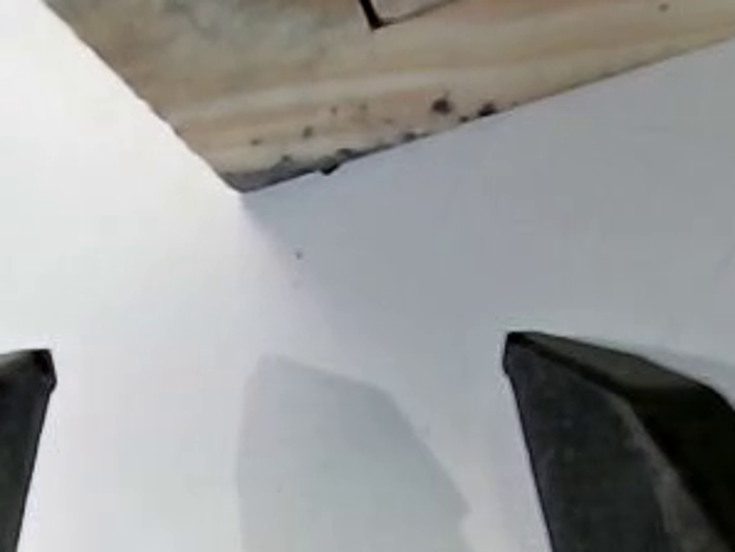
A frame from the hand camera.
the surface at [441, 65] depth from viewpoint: 12.5 centimeters
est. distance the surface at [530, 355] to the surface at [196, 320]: 6.7 centimeters
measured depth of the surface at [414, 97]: 13.0 centimeters
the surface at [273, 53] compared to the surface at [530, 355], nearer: the surface at [530, 355]
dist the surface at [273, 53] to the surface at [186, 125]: 2.2 centimeters
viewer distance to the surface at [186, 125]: 12.7 centimeters
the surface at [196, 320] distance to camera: 13.4 centimeters
